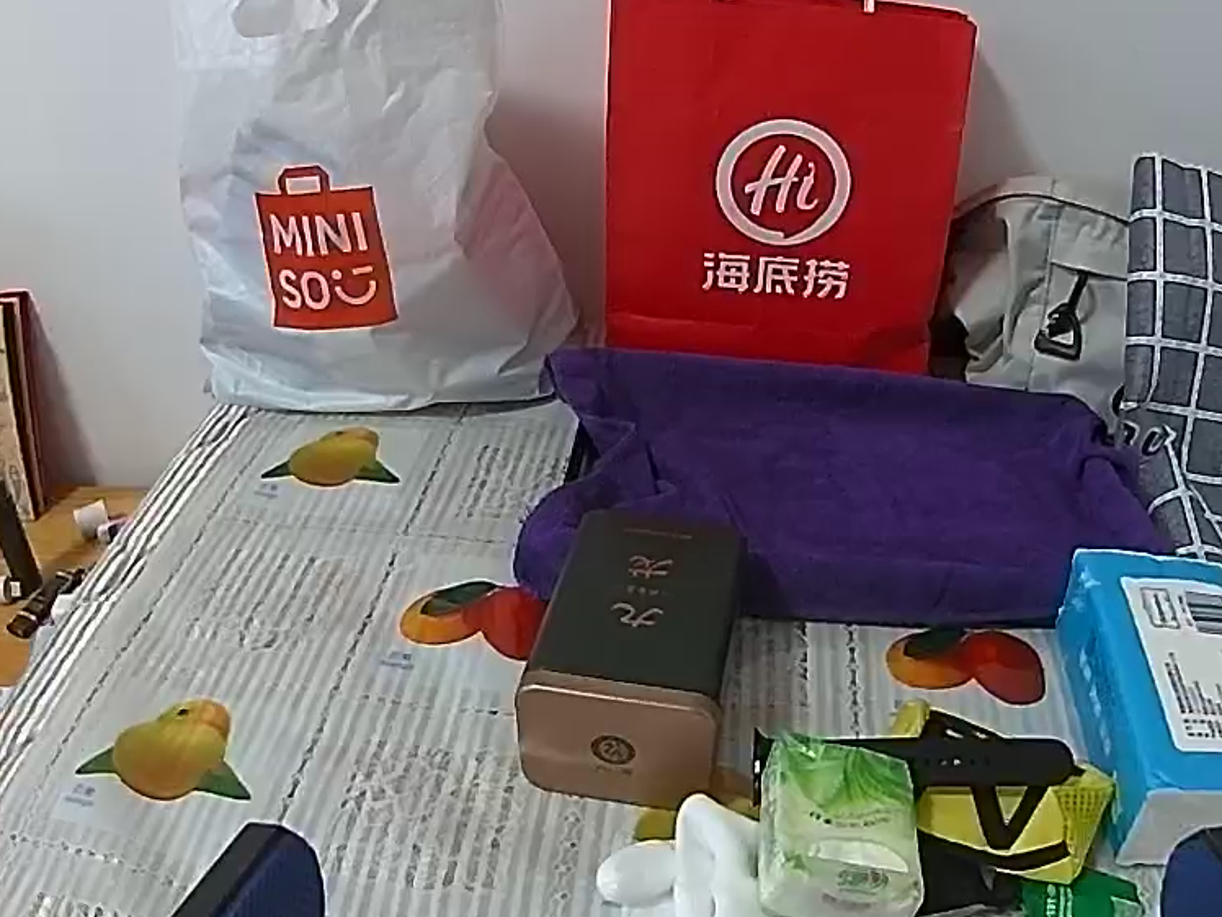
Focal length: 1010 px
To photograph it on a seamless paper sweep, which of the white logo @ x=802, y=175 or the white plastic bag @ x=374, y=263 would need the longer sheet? the white plastic bag
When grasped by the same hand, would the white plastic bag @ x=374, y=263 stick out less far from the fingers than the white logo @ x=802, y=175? no
